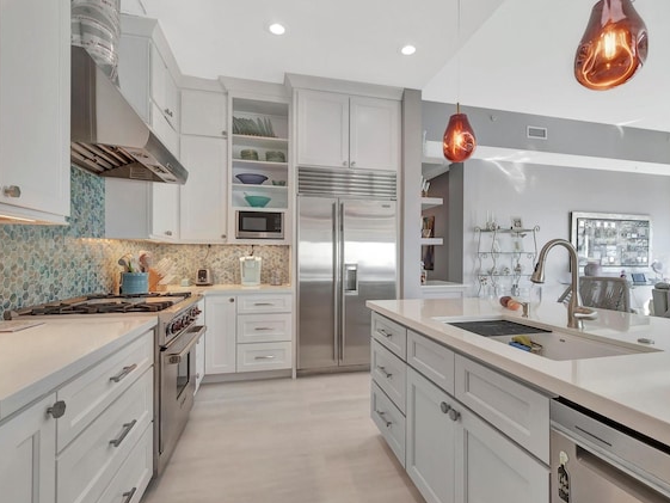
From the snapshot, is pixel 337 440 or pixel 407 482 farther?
pixel 337 440

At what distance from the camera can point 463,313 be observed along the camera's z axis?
1696mm

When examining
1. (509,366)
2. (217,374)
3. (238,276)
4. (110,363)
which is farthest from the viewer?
(238,276)

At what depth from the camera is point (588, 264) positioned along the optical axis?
564 cm

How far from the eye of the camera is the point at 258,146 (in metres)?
3.84

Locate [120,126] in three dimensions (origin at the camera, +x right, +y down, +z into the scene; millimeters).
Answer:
(-983, -575, 1621)

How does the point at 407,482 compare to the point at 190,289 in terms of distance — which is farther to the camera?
the point at 190,289

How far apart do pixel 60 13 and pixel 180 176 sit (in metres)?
1.08

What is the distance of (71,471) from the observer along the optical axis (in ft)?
3.42

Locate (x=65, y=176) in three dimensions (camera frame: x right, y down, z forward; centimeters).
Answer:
(-106, -29, 139)

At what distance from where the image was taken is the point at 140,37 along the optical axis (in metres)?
2.66

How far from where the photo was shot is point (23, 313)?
1644 mm

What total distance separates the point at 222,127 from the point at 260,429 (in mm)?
2810

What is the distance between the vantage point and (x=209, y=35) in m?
2.82

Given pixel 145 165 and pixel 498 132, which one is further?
pixel 498 132

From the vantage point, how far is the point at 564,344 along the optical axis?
4.34ft

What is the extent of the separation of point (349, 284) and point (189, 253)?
1.76 metres

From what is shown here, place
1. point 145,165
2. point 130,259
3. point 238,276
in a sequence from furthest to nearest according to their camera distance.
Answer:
point 238,276, point 130,259, point 145,165

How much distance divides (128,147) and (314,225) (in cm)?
185

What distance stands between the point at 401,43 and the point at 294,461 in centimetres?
318

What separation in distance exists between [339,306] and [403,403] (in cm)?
174

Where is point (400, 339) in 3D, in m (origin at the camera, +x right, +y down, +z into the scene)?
(0.35, 0.46, 1.75)

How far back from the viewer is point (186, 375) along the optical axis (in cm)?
232
